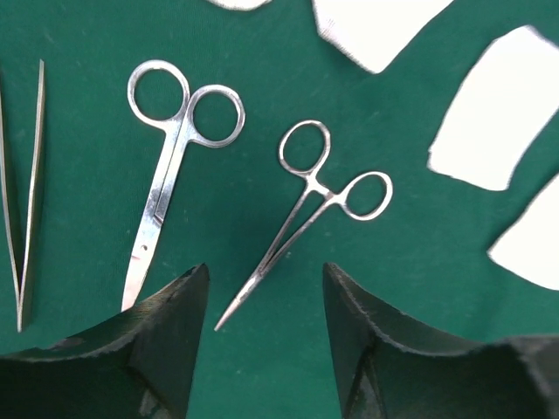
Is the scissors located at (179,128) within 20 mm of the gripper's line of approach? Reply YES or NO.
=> NO
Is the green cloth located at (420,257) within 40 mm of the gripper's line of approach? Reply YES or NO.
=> NO
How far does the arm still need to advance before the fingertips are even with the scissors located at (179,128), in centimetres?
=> 5.4 cm
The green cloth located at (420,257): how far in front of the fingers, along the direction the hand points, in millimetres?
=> 29 mm
